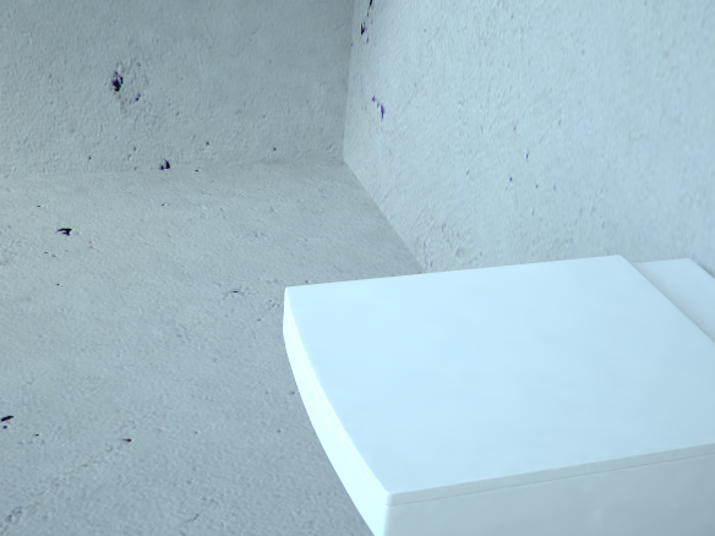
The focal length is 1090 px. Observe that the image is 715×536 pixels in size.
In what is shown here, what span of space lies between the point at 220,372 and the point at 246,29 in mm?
776

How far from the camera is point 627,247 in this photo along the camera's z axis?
48.9 inches

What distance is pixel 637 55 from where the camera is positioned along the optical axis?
118 cm

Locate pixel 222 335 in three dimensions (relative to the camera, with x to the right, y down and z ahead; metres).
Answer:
(-0.20, 0.10, 1.64)

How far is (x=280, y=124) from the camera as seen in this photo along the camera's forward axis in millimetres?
2163

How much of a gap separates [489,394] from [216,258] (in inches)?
40.7

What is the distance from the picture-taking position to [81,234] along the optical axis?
1877 millimetres

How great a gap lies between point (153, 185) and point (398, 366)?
1.27 m

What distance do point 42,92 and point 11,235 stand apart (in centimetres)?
30

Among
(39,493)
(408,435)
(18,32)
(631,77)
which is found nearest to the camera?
(408,435)

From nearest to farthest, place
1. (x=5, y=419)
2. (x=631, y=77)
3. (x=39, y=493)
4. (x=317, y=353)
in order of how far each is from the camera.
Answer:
1. (x=317, y=353)
2. (x=631, y=77)
3. (x=39, y=493)
4. (x=5, y=419)

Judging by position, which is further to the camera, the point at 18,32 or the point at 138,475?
the point at 18,32

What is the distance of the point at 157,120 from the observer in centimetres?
208

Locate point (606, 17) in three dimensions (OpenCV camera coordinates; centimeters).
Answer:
(29, -29, 123)

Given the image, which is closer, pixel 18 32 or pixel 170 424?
pixel 170 424

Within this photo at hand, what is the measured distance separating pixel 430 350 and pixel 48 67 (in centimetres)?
129

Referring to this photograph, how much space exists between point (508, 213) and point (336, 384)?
72 centimetres

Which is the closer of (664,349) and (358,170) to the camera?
(664,349)

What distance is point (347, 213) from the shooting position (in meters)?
2.02

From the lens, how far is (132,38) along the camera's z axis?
6.50 feet

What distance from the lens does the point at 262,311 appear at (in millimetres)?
1704

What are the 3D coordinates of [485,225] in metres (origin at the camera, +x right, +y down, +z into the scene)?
(0.19, -0.06, 1.60)

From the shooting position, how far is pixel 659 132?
3.80 ft
